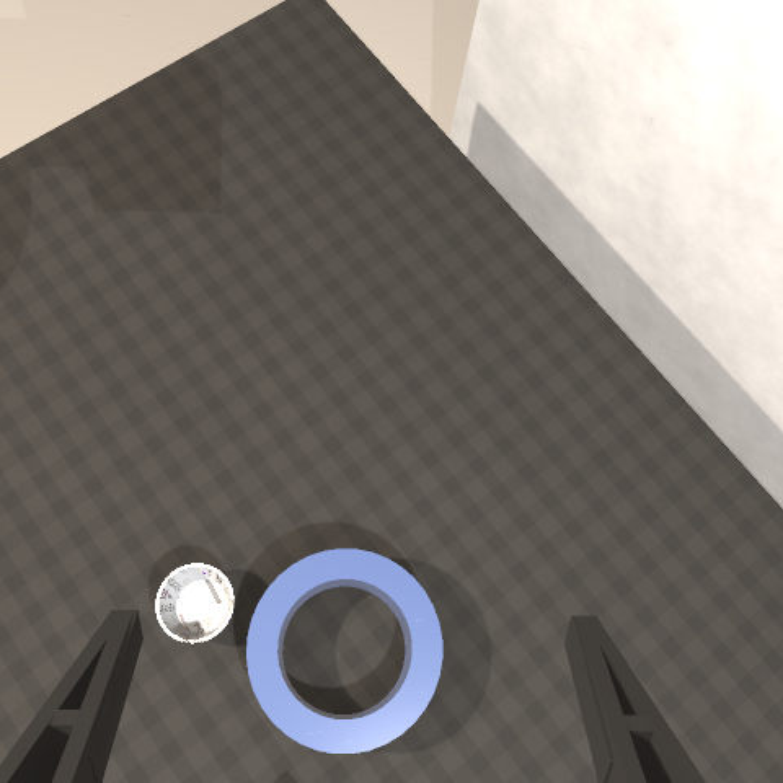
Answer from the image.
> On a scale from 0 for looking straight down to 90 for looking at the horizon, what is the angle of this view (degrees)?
19 degrees
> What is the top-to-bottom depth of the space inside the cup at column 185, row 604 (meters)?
0.03 m
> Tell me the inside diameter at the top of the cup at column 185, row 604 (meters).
0.04 m
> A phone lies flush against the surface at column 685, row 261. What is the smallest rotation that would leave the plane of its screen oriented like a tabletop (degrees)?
90 degrees
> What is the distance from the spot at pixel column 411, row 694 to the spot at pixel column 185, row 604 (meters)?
0.15 m
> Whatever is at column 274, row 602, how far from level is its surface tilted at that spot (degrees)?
0 degrees
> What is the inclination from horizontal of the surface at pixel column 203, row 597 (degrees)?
0 degrees
